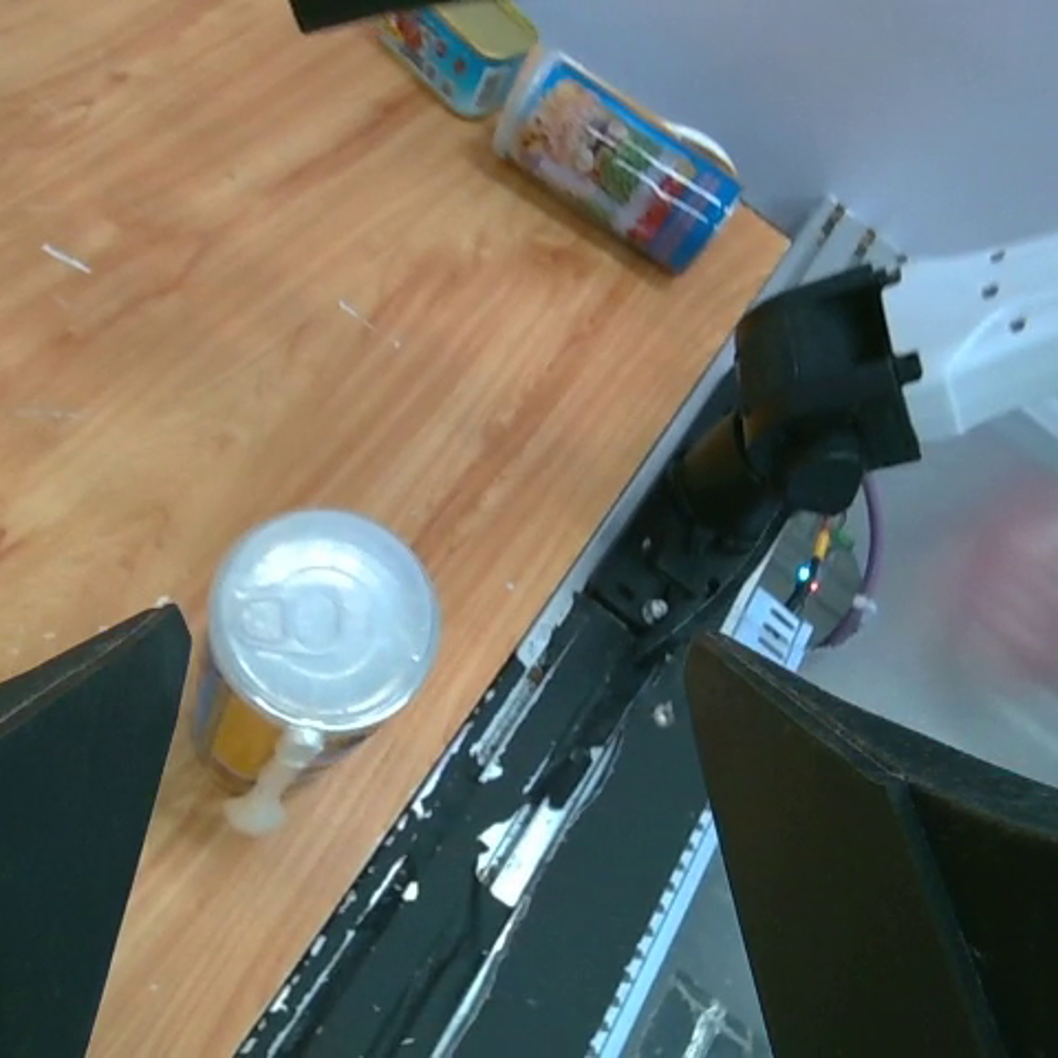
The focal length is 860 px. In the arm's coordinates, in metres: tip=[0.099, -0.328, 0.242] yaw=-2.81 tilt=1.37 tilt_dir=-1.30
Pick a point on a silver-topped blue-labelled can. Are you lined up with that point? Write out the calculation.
Silver-topped blue-labelled can: pixel (325, 607)
Spot straight below the gripper: (274, 839)
Error right in the image ~ -0.007 m (measured in the arm's xy plane; from this camera angle, the point appears right of the landing spot)
Error up in the image ~ 0.041 m
Image right, in the arm's axes = (cos(yaw), sin(yaw)) = (cos(-2.81), sin(-2.81)) = (-0.946, -0.326)
Image up, in the arm's axes = (-sin(yaw), cos(yaw)) = (0.326, -0.946)
Move = error right * image right + error up * image up = -0.007 * (-0.946, -0.326) + 0.041 * (0.326, -0.946) = (0.020, -0.037) m
New position = tip + move = (0.099, -0.328) + (0.020, -0.037) = (0.119, -0.365) m
Distance to move = sqrt(0.020**2 + (-0.037)**2) = 0.042 m
Lined up (within 0.02 m)? 0.042 >= 0.02, so no
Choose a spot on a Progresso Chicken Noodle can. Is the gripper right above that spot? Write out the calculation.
Progresso Chicken Noodle can: pixel (653, 181)
Spot straight below the gripper: (274, 839)
Error right in the image ~ 0.171 m
Error up in the image ~ 0.366 m
Image right, in the arm's axes = (cos(yaw), sin(yaw)) = (cos(-2.81), sin(-2.81)) = (-0.946, -0.326)
Image up, in the arm's axes = (-sin(yaw), cos(yaw)) = (0.326, -0.946)
Move = error right * image right + error up * image up = 0.171 * (-0.946, -0.326) + 0.366 * (0.326, -0.946) = (-0.042, -0.402) m
New position = tip + move = (0.099, -0.328) + (-0.042, -0.402) = (0.057, -0.730) m
Distance to move = sqrt((-0.042)**2 + (-0.402)**2) = 0.404 m
Lined up (within 0.02 m)? 0.404 >= 0.02, so no
